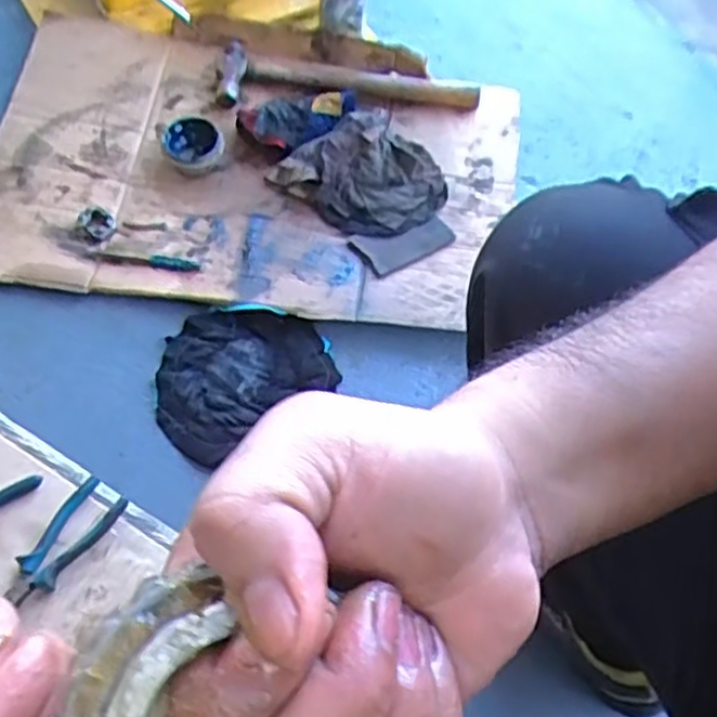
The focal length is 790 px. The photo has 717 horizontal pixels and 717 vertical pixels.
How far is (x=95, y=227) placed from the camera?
949 millimetres

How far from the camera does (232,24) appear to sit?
43.44 inches

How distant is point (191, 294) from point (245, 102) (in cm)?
31.4

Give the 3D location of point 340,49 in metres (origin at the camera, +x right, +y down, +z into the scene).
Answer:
(-0.025, -0.432, 1.109)

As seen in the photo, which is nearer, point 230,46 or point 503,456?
point 503,456

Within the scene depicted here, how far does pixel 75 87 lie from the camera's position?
1.072 metres

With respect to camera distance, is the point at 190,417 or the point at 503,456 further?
the point at 190,417

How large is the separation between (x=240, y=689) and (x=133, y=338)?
0.761 m

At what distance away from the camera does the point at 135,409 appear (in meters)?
0.851

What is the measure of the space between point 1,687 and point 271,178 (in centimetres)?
86.9

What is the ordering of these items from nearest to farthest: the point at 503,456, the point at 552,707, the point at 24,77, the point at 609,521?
the point at 503,456
the point at 609,521
the point at 552,707
the point at 24,77

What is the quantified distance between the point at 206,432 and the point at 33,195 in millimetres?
409

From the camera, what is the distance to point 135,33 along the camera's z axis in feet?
3.714

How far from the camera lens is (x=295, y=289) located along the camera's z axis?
900mm

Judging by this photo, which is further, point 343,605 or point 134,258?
point 134,258

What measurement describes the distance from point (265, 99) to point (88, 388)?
0.453 metres

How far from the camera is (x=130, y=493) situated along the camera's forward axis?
0.805m

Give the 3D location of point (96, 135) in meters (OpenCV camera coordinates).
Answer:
(-0.340, -0.290, 1.035)

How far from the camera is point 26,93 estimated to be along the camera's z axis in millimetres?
1054

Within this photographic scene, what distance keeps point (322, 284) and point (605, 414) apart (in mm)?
688

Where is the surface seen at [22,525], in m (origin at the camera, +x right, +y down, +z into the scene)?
(-0.330, 0.164, 0.778)

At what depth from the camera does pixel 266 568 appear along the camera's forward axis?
164 millimetres

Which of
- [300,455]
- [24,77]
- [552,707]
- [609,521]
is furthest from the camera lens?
[24,77]
